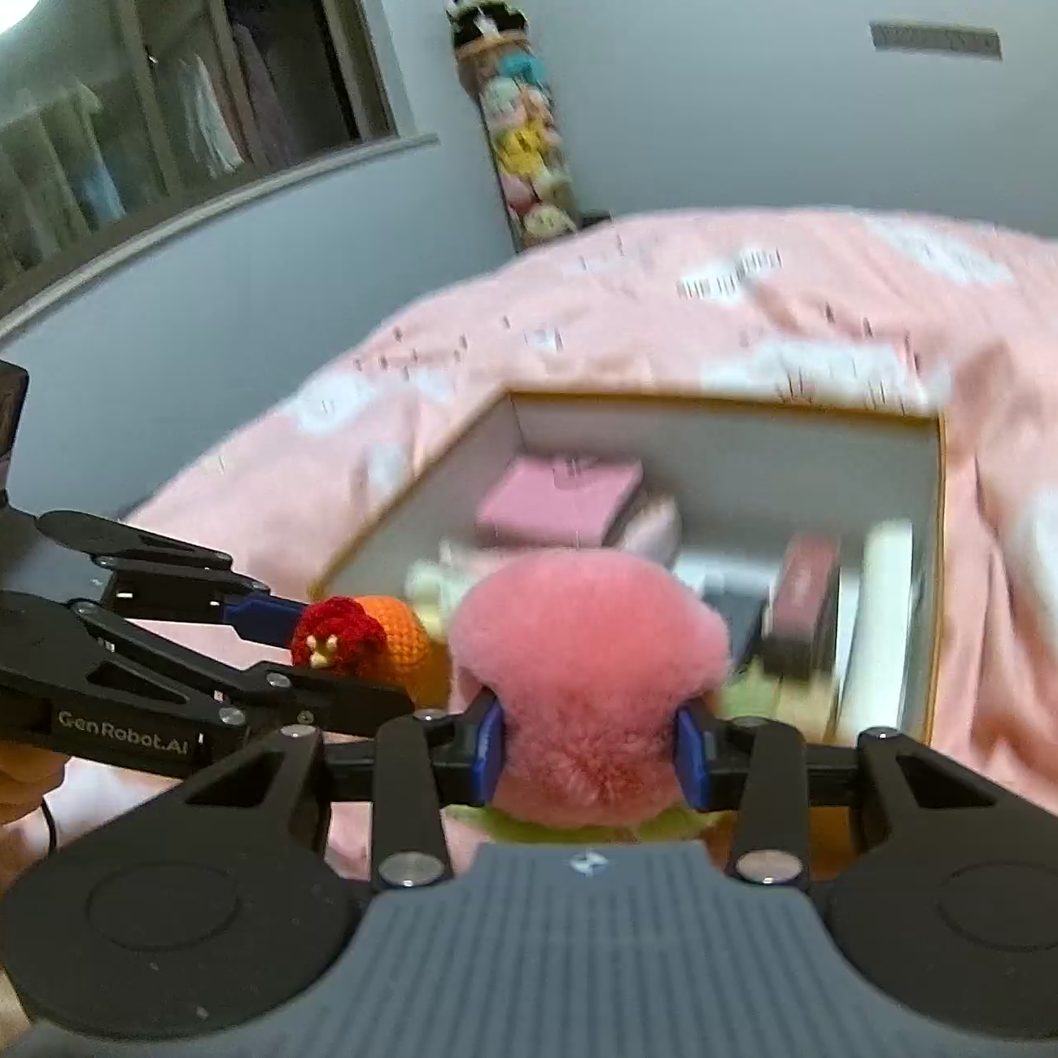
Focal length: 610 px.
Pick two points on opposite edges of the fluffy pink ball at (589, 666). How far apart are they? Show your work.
Actual size: about 6.3 cm
Edge pixels: (589, 549), (589, 828)
Apparent size = 828 - 549 = 279 px
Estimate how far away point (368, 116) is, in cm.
167.4
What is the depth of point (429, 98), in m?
1.662
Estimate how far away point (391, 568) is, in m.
0.353
